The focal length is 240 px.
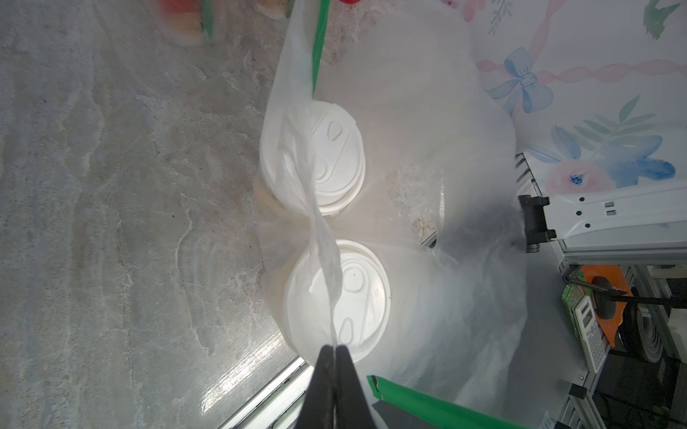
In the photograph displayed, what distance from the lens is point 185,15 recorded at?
28.3 cm

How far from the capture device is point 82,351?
0.794 ft

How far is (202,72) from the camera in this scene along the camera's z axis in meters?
0.33

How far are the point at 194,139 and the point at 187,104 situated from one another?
0.149 feet

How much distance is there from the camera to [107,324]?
253 millimetres

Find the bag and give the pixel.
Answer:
[427,111]

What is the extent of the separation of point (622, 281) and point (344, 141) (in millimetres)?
1099

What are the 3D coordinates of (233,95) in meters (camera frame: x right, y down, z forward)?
(-0.148, -0.163, 0.341)

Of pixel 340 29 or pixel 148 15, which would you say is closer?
pixel 148 15

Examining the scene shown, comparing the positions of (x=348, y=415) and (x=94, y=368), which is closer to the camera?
(x=348, y=415)

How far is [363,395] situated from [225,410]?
0.31 meters

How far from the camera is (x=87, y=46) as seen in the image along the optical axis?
0.28 metres

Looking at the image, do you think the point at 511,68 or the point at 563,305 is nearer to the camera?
the point at 511,68

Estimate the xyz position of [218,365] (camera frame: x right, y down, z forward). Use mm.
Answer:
(-144, 167, 290)

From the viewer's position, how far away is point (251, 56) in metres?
0.36

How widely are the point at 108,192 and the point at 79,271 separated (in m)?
0.08

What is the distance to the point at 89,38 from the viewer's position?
0.914 ft

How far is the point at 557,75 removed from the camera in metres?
0.53
